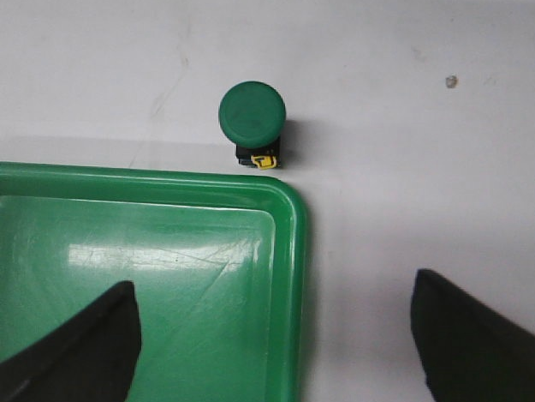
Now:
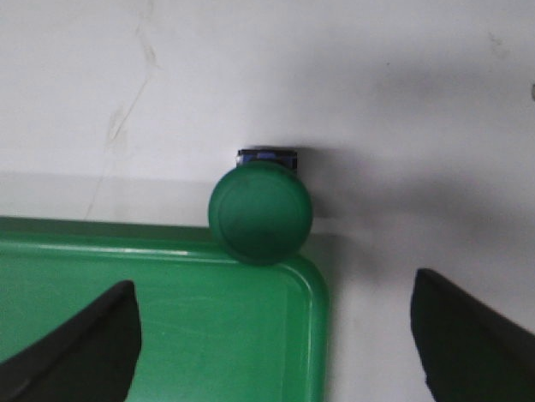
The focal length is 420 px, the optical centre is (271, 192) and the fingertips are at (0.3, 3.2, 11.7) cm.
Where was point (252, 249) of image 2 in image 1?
[246, 132]
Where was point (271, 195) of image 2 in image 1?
[260, 96]
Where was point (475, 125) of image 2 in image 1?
[409, 104]
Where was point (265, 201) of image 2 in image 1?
[255, 101]
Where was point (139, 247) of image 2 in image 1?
[165, 177]
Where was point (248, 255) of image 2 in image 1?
[244, 136]
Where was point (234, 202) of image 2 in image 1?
[235, 101]
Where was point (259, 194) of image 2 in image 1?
[252, 96]
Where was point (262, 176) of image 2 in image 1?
[253, 86]
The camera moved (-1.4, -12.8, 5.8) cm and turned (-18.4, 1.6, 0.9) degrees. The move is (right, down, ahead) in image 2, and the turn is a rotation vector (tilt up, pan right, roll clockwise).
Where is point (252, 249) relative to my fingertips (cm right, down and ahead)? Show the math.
In image 1: (246, 132)
Lens distortion: small
Without the rotation = (246, 132) rotated by (18.4, -1.6, -0.9) degrees = (229, -17)
Disparity in y = -17 − 249 = -266 px
Pixels from centre = -17 − 192 = -209 px
Depth = (focal length × move down − pixels from centre × move ahead) ÷ disparity = (420 × (-12.8) − (-209) × 5.8) ÷ (-266) = (-5376 − (-1212.2)) ÷ (-266) = -4163.8 ÷ (-266) = 15.7 cm
Right of the camera = (x − centre x) × depth ÷ focal length = (252 − 271) × 15.7 ÷ 420 = -0.7 cm
Down from the camera = (y − centre y) × depth ÷ focal length = (249 − 192) × 15.7 ÷ 420 = 2.1 cm
Offset = (right, down, depth) − fingertips = (-0.7, 2.1, 15.7) − (0.3, 3.2, 11.7) = (-1.0, -1.1, 4.0) cm
Would closing now pinch that exact spot? no
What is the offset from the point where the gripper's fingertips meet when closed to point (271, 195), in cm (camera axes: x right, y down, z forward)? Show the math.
In image 1: (260, 96)
Lens distortion: small
Without the rotation = (260, 96) rotated by (18.4, -1.6, -0.9) degrees = (243, -63)
Disparity in y = -63 − 195 = -258 px
Pixels from centre = -63 − 192 = -255 px
Depth = (focal length × move down − pixels from centre × move ahead) ÷ disparity = (420 × (-12.8) − (-255) × 5.8) ÷ (-258) = (-5376 − (-1479)) ÷ (-258) = -3897 ÷ (-258) = 15.1 cm
Right of the camera = (x − centre x) × depth ÷ focal length = (271 − 271) × 15.1 ÷ 420 = 0.0 cm
Down from the camera = (y − centre y) × depth ÷ focal length = (195 − 192) × 15.1 ÷ 420 = 0.1 cm
Offset = (right, down, depth) − fingertips = (0.0, 0.1, 15.1) − (0.3, 3.2, 11.7) = (-0.3, -3.1, 3.4) cm
Would closing now pinch that exact spot? no
